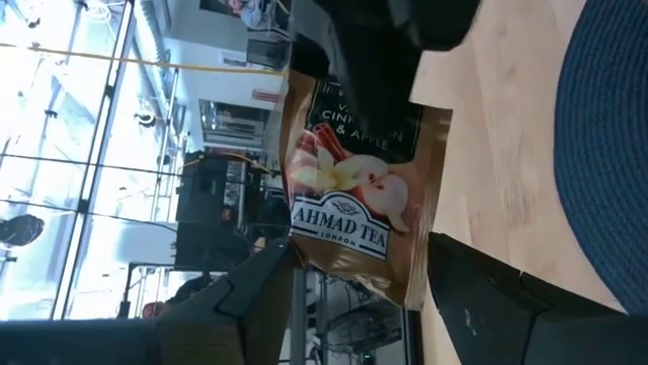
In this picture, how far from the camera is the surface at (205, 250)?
Judging by eye, the surface at (205, 250) is 9.0 ft from the camera.

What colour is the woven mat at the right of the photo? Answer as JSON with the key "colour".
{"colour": "dark blue"}

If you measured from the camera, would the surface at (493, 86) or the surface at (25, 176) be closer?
From the camera's viewpoint, the closer of the surface at (493, 86) and the surface at (25, 176) is the surface at (493, 86).

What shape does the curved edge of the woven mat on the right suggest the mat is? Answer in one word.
Round

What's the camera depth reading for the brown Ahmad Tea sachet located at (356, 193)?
The depth at the brown Ahmad Tea sachet located at (356, 193) is 0.4 ft.

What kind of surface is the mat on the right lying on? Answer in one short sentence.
It is lying on a light wooden surface.

